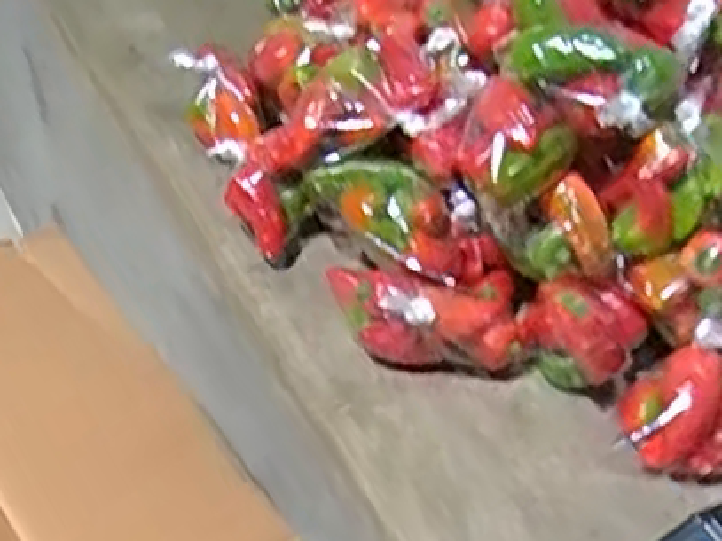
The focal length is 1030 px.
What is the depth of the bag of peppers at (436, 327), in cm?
69.1
